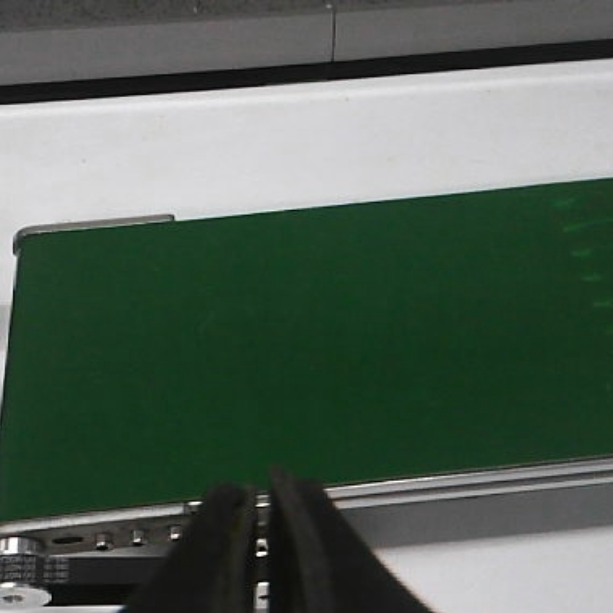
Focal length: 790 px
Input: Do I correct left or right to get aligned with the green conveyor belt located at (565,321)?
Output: right
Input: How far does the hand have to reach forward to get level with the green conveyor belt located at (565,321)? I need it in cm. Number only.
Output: 23.3
